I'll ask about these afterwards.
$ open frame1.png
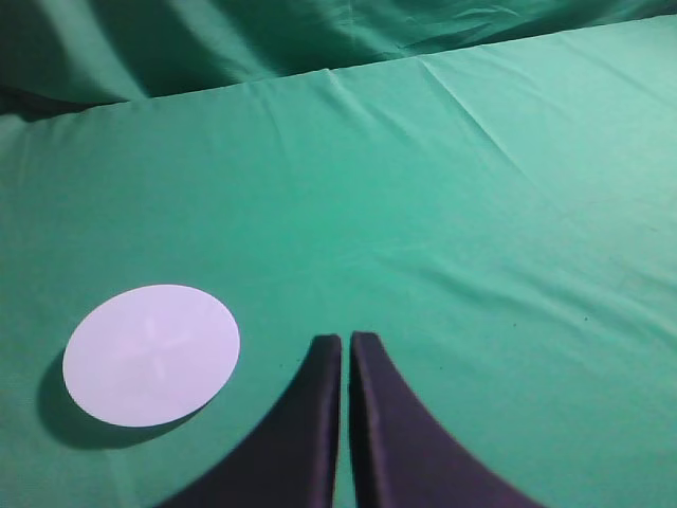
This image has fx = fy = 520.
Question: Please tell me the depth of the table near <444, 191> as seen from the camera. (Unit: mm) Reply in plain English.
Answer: Its depth is about 507 millimeters.

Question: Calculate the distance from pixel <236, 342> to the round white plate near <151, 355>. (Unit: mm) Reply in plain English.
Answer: Looks like 59 millimeters.

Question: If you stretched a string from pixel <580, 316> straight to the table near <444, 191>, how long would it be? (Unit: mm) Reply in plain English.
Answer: Best guess: 175 millimeters.

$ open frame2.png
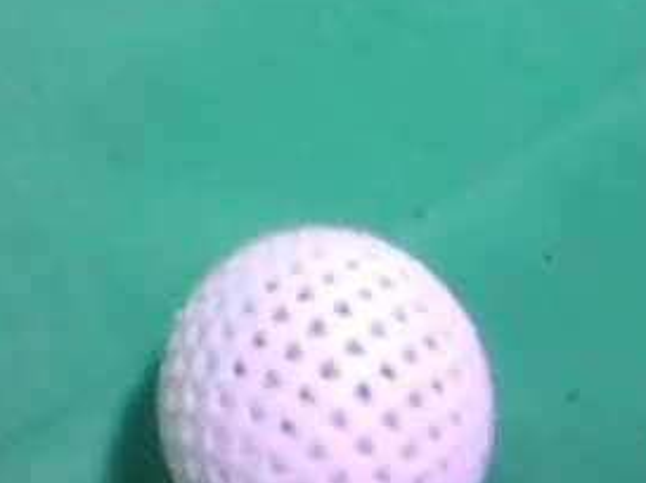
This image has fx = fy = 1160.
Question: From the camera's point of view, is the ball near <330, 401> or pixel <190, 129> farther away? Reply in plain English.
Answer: Pixel <190, 129> is farther.

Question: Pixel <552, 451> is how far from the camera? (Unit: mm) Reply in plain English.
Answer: 171 millimeters or so.

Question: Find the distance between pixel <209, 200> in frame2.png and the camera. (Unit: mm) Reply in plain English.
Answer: About 162 millimeters from the camera.

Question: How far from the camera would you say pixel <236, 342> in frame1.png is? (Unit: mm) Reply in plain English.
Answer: It's 381 millimeters away.

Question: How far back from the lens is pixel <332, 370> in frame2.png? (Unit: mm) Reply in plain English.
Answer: It's 126 millimeters away.

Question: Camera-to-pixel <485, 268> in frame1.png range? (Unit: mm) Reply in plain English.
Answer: About 428 millimeters from the camera.

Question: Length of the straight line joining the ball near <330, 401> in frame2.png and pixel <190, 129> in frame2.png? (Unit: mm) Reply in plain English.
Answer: The distance is about 50 millimeters.

